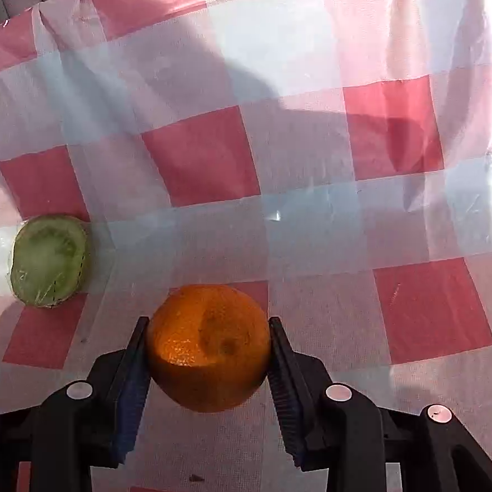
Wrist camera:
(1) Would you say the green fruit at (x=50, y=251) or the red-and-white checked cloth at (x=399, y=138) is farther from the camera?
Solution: The green fruit.
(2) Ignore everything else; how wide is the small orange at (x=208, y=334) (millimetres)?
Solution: 37 millimeters.
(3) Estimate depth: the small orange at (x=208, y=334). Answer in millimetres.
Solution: 96 millimeters.
